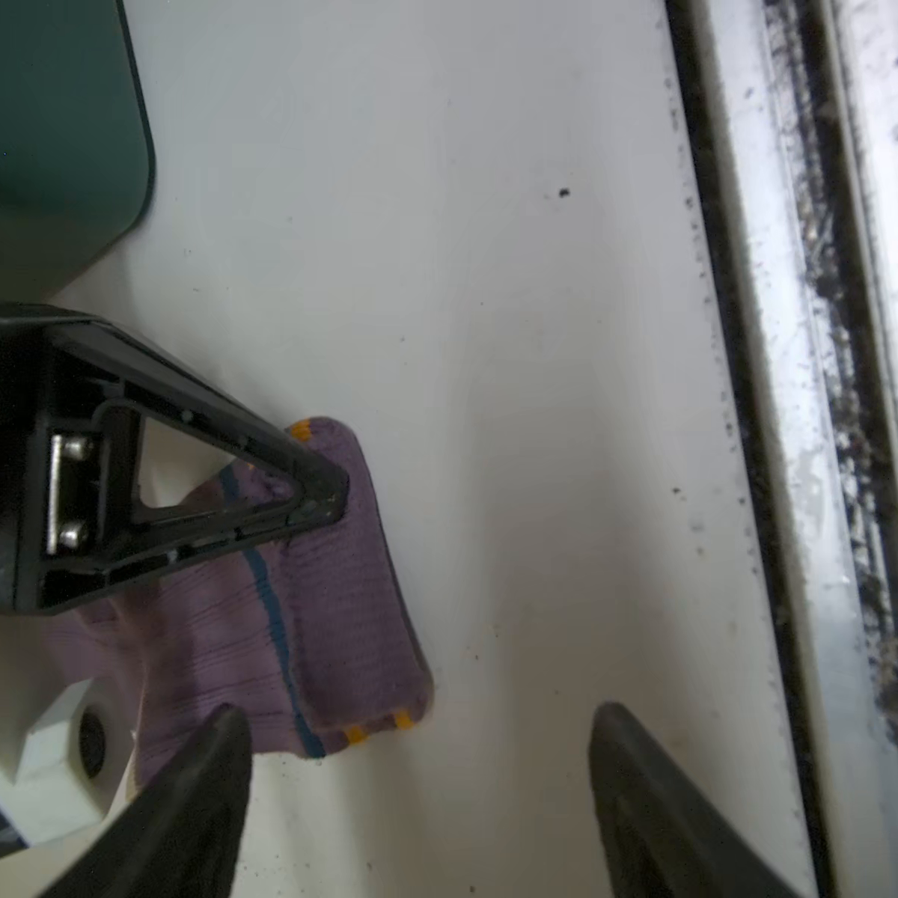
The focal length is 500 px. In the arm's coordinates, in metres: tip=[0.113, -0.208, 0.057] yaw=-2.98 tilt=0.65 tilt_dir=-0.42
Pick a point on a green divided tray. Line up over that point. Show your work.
Green divided tray: at (16, 117)
Where the gripper would land: (519, 623)
Error right in the image: about -0.142 m
Error up in the image: about 0.137 m
Image right, in the arm's axes = (cos(yaw), sin(yaw)) = (cos(-2.98), sin(-2.98)) = (-0.987, -0.161)
Image up, in the arm's axes = (-sin(yaw), cos(yaw)) = (0.161, -0.987)
Move = error right * image right + error up * image up = -0.142 * (-0.987, -0.161) + 0.137 * (0.161, -0.987) = (0.162, -0.112) m
New position = tip + move = (0.113, -0.208) + (0.162, -0.112) = (0.275, -0.320) m
Distance to move = sqrt(0.162^2 + (-0.112)^2) = 0.197 m
Lined up to begin with (within 0.02 m)? 0.197 >= 0.02, so no
